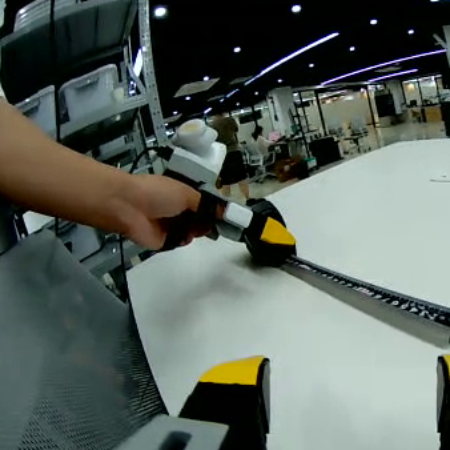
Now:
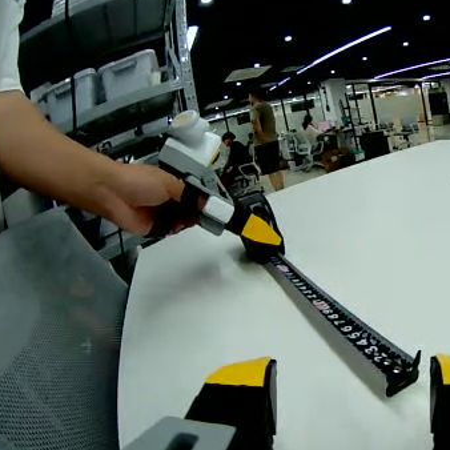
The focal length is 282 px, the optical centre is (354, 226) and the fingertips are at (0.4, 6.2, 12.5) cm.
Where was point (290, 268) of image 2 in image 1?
[311, 266]
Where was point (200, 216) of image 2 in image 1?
[217, 224]
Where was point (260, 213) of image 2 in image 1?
[274, 216]
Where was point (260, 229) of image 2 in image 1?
[277, 231]
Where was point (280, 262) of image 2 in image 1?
[298, 263]
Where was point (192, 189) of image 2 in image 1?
[209, 197]
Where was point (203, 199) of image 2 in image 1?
[221, 206]
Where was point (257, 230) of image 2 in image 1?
[275, 233]
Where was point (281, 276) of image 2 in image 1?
[306, 274]
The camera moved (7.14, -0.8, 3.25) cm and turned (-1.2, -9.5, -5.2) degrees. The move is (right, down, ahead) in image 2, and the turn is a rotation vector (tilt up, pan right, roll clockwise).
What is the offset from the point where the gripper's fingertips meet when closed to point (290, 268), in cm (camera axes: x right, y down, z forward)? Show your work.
Same point in image 1: (311, 266)
Lens distortion: small
Without the rotation = (311, 266) rotated by (1.2, 9.5, 5.2) degrees = (355, 258)
Disparity in x = 355 - 290 = 65 px
Pixels from centre = 355 - 354 = 1 px
Depth = (focal length · move right - pixels from centre · move ahead) / disparity = (282 · 7.14 - 1 · 3.25) / 65 = (2013.48 - 3.25) / 65 = 2010.23 / 65 = 30.9 cm
Right of the camera ≈ -7.2 cm
Down from the camera ≈ 4.7 cm
From the fingertips = (right, down, depth) - fingertips = (-7.2, 4.7, 30.9) - (0.4, 6.2, 12.5) = (-7.6, -1.5, 18.4) cm
Would closing now pinch that exact spot? no
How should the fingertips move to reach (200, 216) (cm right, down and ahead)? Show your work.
Same point in image 1: (217, 224)
Lens distortion: too large to triangulate
Depth by eye ≈ 29.3 cm
Right of the camera ≈ -17.9 cm
Down from the camera ≈ -1.2 cm
From the fingertips = (right, down, depth) - fingertips = (-17.9, -1.2, 29.3) - (0.4, 6.2, 12.5) = (-18.3, -7.4, 16.8) cm
Would closing now pinch that exact spot? no
